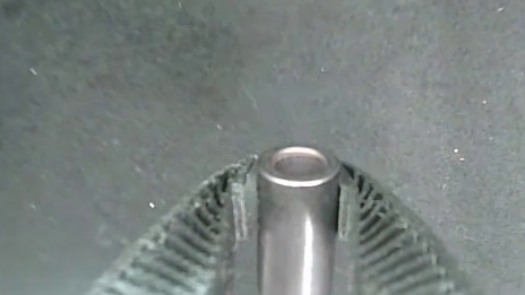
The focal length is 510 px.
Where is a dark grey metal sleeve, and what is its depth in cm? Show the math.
Pixel: (297, 250)
Edges: (259, 228), (337, 232)
Span in pixels = √((337 − 259)² + (232 − 228)²) = 78 px
Actual span ≈ 1.9 cm
Distance = focal length × actual span ÷ span in pixels = 510 × 1.9 ÷ 78 = 12.4 cm
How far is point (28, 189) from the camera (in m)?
0.19
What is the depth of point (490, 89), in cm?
17.6
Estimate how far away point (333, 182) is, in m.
0.12
